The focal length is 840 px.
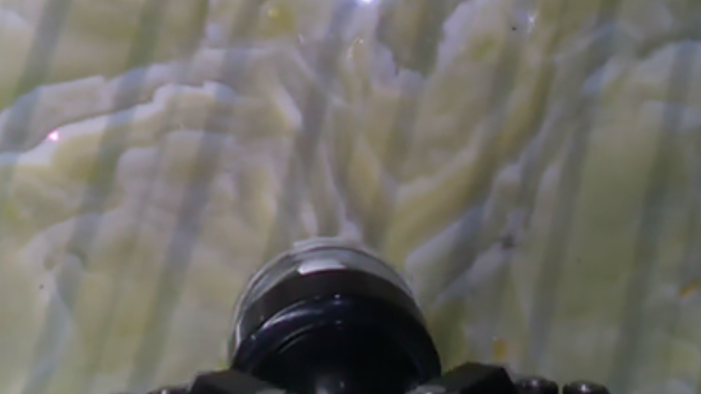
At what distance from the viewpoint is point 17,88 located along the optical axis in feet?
1.196

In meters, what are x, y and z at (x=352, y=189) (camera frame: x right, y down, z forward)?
(0.001, -0.003, 0.374)

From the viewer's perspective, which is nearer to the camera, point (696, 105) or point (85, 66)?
point (85, 66)

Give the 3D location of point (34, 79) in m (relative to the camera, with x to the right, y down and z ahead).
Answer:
(-0.136, -0.051, 0.365)

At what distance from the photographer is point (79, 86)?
36.7 centimetres

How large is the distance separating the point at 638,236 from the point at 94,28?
0.854ft

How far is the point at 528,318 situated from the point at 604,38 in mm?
135

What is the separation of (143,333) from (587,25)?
0.243m

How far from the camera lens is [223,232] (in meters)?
0.368

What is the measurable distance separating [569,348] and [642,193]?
0.078 meters

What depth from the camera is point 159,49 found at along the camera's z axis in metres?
0.371

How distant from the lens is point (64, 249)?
0.362 meters

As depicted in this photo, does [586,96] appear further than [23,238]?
Yes

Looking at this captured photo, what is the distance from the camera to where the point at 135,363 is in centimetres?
36.1

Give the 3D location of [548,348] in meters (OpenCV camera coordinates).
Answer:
(0.088, 0.067, 0.378)

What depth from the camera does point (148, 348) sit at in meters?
0.362

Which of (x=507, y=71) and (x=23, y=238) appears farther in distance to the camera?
(x=507, y=71)

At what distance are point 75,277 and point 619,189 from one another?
243 millimetres

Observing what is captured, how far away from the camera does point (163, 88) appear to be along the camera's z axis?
0.370m

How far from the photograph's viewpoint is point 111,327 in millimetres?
361
